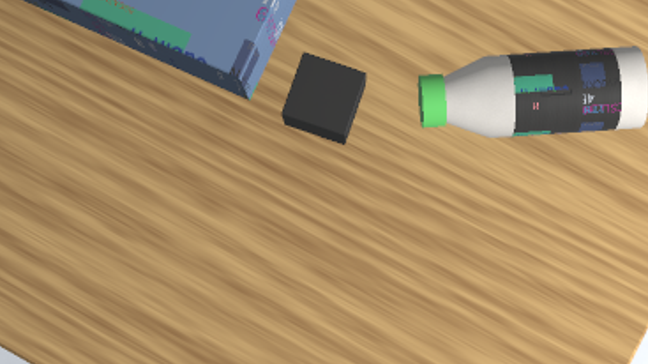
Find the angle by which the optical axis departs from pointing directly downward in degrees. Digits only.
6
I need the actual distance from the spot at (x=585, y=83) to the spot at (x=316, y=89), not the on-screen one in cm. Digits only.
15
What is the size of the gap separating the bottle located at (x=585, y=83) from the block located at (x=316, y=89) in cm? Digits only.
3
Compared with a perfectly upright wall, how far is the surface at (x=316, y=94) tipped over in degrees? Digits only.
90
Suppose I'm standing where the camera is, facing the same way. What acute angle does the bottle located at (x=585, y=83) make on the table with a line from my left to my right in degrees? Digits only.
4
